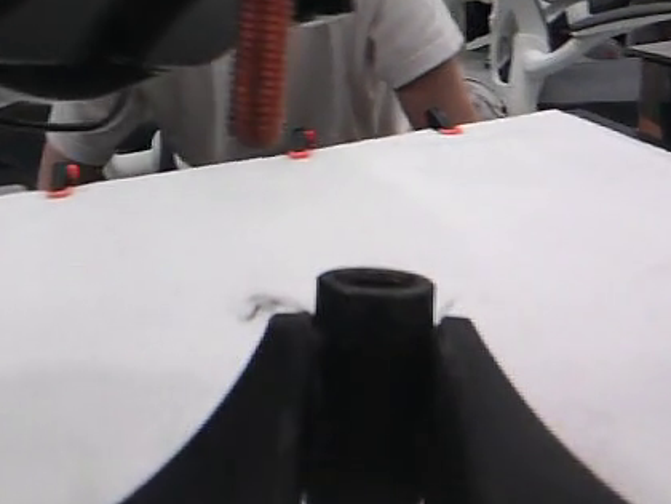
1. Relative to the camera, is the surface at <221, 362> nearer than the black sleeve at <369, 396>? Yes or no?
No.
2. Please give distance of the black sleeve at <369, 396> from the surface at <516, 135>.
62.5 cm.
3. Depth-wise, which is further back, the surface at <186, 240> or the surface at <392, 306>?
The surface at <186, 240>.
